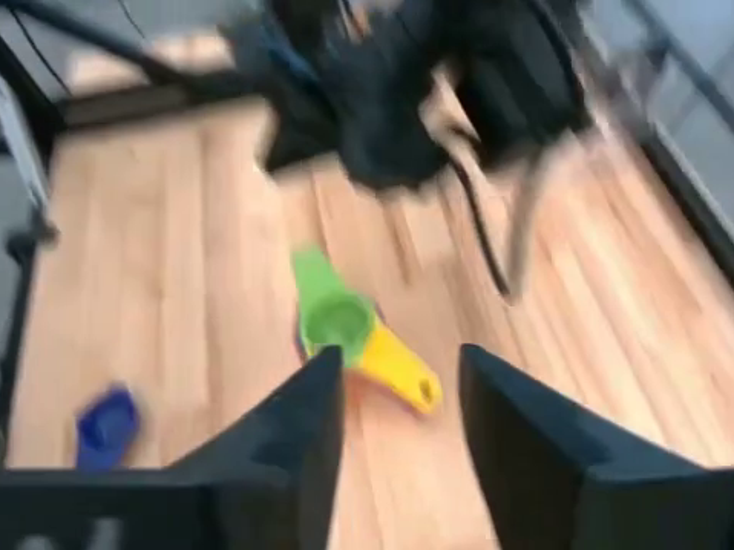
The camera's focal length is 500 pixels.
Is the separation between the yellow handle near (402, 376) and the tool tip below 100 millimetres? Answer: No.
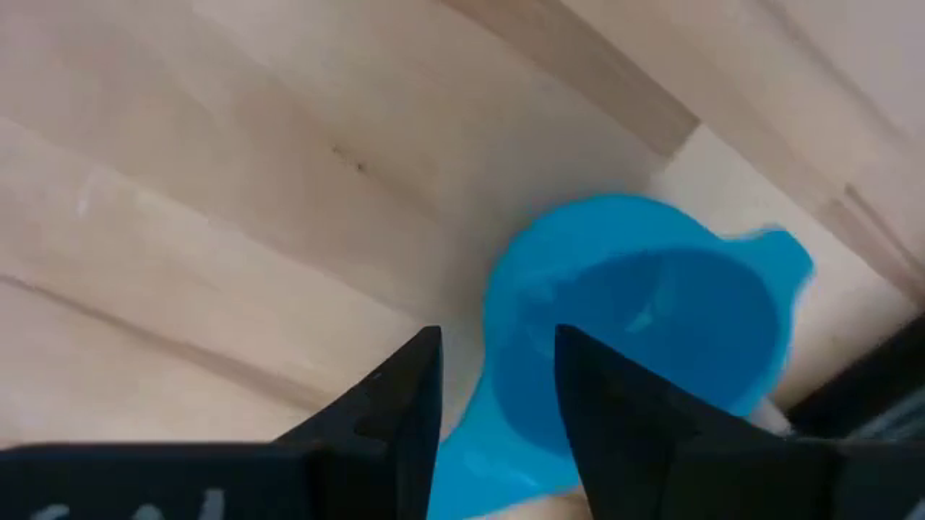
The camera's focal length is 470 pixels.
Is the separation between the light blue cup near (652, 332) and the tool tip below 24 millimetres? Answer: No.
